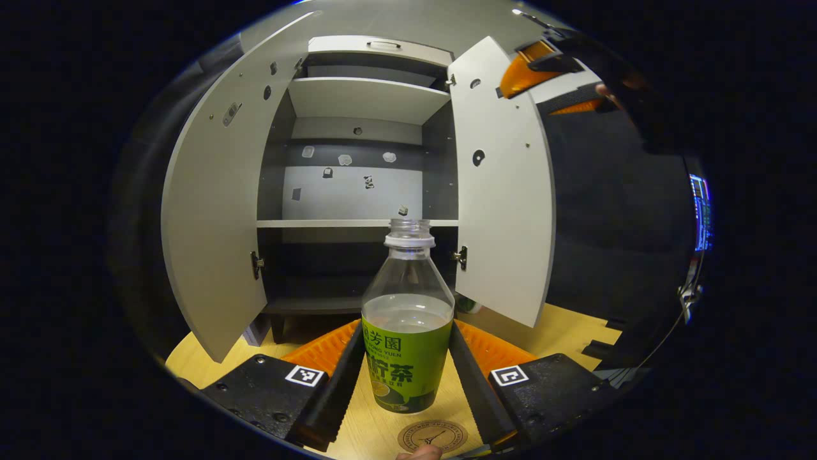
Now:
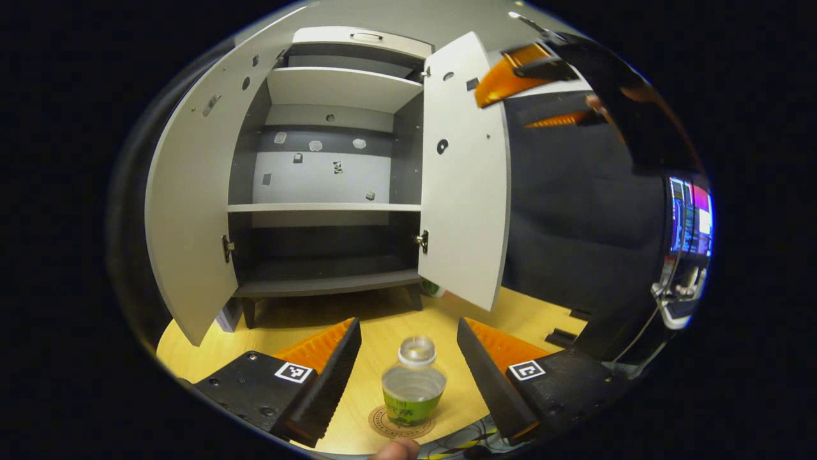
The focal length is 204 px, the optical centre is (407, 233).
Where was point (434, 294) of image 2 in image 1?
[469, 310]
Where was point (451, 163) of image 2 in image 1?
[489, 175]
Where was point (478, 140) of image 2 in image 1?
[516, 149]
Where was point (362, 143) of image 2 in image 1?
[393, 156]
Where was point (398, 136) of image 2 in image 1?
[428, 148]
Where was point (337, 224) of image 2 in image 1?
[370, 240]
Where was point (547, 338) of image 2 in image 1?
[585, 350]
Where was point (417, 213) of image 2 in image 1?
[454, 229]
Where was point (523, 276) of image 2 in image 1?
[558, 288]
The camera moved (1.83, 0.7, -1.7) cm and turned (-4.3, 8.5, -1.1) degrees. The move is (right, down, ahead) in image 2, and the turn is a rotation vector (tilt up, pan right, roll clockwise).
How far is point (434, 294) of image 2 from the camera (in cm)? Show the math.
Match in image 1: (469, 310)
Lens distortion: too large to triangulate
Estimated depth: about 63.1 cm
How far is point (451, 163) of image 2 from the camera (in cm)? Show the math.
Match in image 1: (489, 175)
Lens distortion: too large to triangulate
Estimated depth: about 38.9 cm
